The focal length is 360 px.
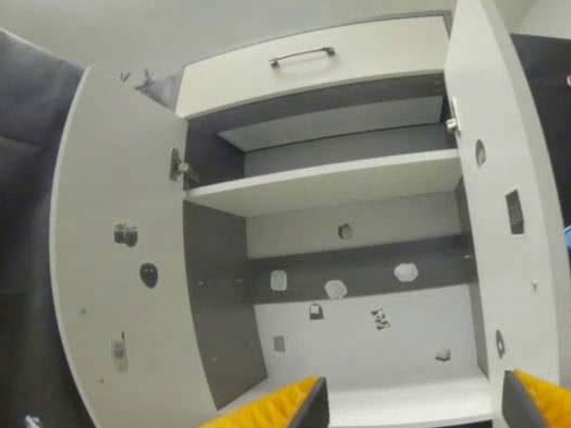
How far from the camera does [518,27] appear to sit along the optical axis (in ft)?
5.993

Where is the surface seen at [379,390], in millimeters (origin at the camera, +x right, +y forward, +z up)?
(162, 596, -399)

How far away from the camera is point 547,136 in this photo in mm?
700

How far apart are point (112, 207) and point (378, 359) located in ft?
2.016

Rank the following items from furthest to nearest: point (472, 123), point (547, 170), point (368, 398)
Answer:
point (368, 398) → point (472, 123) → point (547, 170)

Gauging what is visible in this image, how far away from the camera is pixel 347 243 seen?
73.8 centimetres

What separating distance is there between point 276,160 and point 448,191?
15.92 inches

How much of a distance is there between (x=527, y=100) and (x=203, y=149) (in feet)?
1.883

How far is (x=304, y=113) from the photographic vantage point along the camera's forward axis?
636 mm

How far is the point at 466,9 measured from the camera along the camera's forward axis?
27.0 centimetres

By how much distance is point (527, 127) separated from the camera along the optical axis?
19.2 centimetres

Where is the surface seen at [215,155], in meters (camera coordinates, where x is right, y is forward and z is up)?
(-0.152, 0.711, 0.135)

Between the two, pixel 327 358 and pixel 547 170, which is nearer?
pixel 547 170

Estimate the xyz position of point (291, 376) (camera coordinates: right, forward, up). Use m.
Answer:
(-0.012, 0.737, -0.420)

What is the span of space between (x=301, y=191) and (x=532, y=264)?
1.464 feet

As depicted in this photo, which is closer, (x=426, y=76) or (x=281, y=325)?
(x=426, y=76)

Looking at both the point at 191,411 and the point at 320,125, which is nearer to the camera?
the point at 191,411

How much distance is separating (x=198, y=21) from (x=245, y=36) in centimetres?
39.5

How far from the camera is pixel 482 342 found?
52.3 centimetres

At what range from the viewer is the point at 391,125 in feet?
2.346

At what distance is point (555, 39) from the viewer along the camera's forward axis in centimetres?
74.2

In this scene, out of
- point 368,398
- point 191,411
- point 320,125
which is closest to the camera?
point 191,411

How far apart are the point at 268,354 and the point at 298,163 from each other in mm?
504
